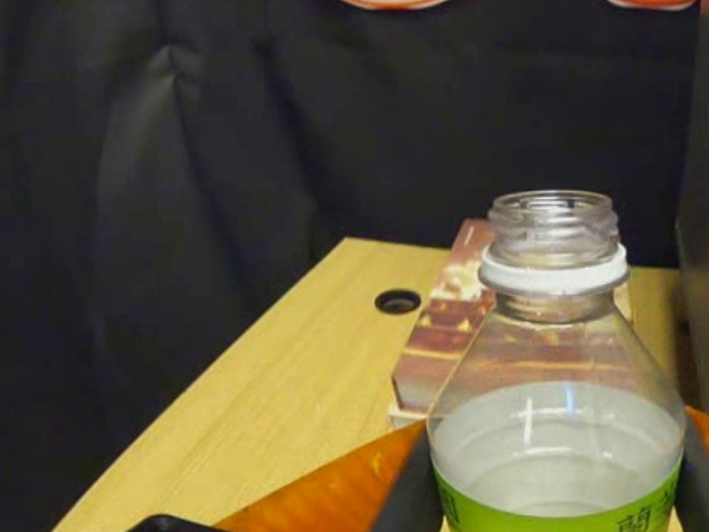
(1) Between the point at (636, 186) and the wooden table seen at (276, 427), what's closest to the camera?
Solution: The wooden table seen at (276, 427) is closer to the camera.
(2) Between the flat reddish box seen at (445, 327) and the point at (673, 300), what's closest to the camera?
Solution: The flat reddish box seen at (445, 327) is closer to the camera.
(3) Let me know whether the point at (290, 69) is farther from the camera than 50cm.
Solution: yes
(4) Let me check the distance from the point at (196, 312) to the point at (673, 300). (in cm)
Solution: Around 75.8cm, point to point.
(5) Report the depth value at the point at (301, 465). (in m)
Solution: That's 0.452m.
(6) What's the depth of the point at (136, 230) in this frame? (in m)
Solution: The point at (136, 230) sits about 0.814m away.
